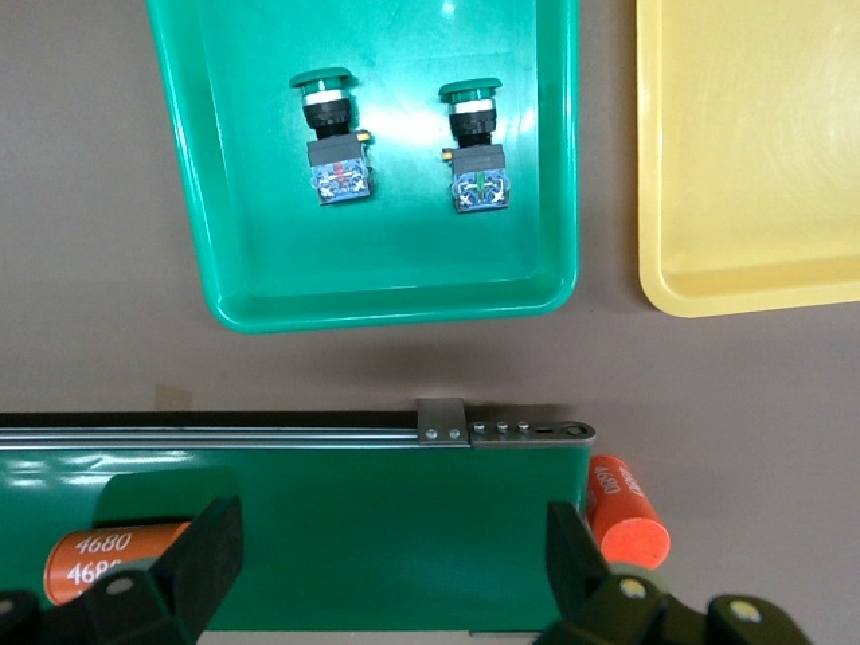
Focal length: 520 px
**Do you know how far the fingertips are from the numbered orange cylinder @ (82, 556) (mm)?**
About 278 millimetres

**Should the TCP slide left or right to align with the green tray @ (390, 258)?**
Left

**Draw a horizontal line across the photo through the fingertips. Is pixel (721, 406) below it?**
No

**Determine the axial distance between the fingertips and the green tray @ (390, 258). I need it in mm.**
About 215 millimetres

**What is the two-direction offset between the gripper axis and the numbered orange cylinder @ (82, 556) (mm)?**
209 millimetres left, 105 millimetres down

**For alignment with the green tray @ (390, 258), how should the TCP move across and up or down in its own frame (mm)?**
18 millimetres left, 82 millimetres up

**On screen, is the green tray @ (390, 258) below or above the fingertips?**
Above

